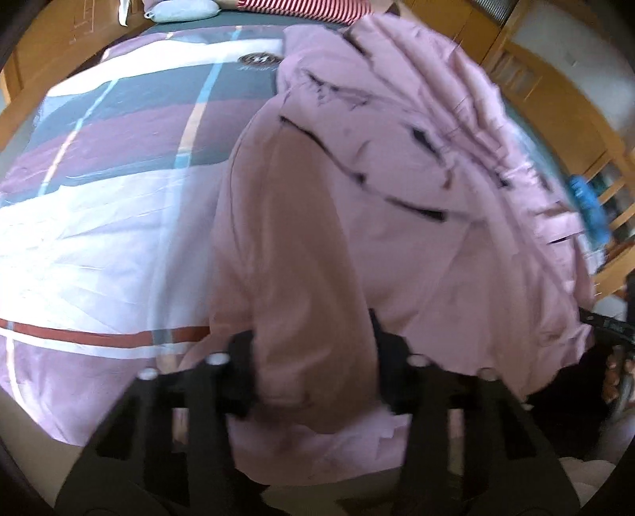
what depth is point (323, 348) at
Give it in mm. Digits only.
87

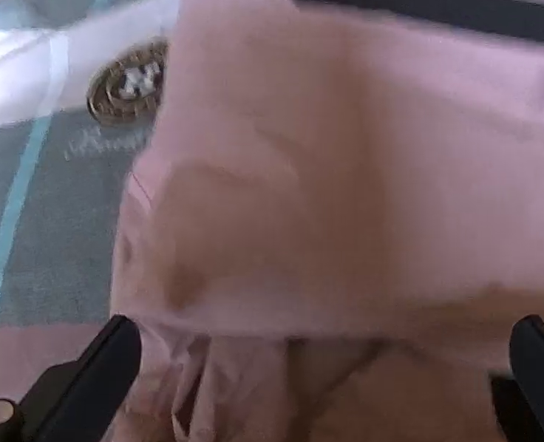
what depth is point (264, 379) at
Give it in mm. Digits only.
149

